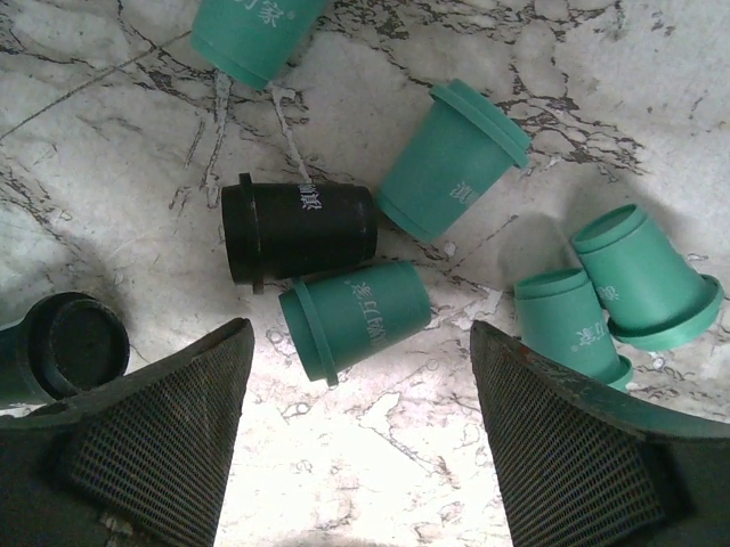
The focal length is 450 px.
How far off is the spot at pixel (226, 272) from whoever took this picture, in centimetres?
15.6cm
How far is the spot at pixel (387, 341) from where the picture was taken, in centimetres?
14.0cm
Tell me the distance between the camera and the spot at pixel (517, 266). I need it in centimetres.
16.5cm
distance camera the spot at pixel (491, 445)
I need it in centimetres.
12.5cm
Guess how far the spot at pixel (97, 101) is from the lens. I need it in centimetres.
14.0cm
If I'm looking through this camera, how far away is the spot at pixel (241, 293), in centimetres?
15.8cm
